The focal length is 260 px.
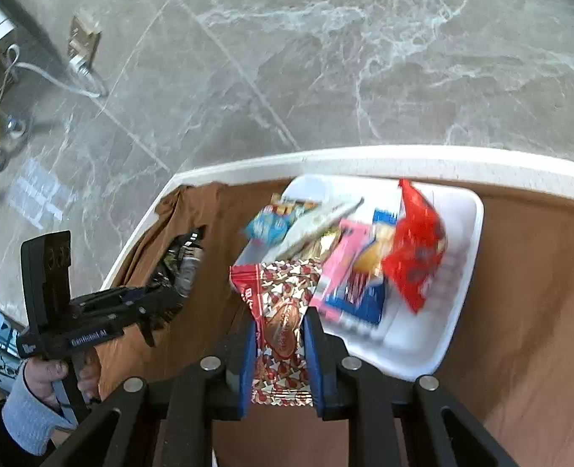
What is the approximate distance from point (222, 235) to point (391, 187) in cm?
30.2

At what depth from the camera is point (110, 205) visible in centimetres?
54.6

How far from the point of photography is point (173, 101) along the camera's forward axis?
0.385 m

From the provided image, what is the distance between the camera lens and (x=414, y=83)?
0.692 feet

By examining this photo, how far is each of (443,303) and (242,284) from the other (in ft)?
0.615

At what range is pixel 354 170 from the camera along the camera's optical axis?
1.149 ft

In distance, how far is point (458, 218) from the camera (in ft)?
0.766

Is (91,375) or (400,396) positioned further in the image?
(91,375)

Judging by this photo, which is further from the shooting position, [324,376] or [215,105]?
[215,105]

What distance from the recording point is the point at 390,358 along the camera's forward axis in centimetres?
19.2

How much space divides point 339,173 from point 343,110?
103 millimetres

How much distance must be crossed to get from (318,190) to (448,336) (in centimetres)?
27.8

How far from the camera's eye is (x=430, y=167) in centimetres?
28.0

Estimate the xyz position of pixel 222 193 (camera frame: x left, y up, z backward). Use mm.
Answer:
(139, 88, -535)

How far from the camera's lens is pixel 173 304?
228 millimetres

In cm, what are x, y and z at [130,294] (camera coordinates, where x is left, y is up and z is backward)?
(16.1, -6.2, -22.3)

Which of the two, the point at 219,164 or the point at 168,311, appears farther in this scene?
the point at 219,164

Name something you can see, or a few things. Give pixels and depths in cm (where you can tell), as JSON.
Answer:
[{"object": "socket", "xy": [84, 47]}, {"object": "grey marble floor", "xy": [320, 62], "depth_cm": 23.9}, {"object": "black bag", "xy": [183, 260], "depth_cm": 24.4}]
